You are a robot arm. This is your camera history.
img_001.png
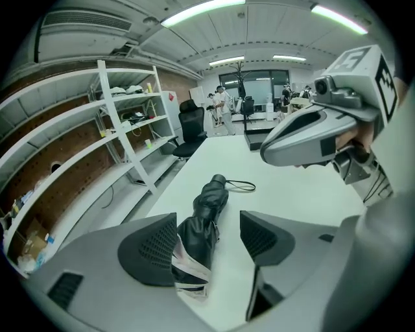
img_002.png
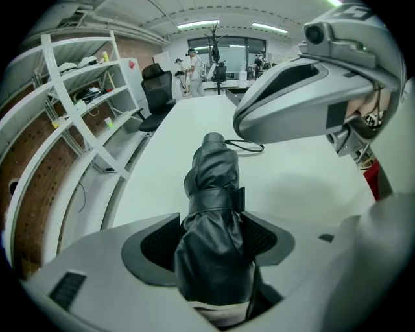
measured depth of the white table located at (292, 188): 0.125 meters.
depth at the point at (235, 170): 0.109 meters.
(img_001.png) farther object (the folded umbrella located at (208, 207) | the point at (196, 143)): The point at (196, 143).
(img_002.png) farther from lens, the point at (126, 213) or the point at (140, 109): The point at (140, 109).
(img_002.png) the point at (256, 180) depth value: 0.143 meters.
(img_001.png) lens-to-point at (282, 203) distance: 0.184 meters.
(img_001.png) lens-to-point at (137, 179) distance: 1.567 meters.
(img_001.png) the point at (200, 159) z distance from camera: 0.434 meters.
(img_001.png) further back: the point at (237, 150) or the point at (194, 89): The point at (194, 89).
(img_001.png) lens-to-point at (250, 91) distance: 3.933 meters.
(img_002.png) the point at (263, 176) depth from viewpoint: 0.146 meters.
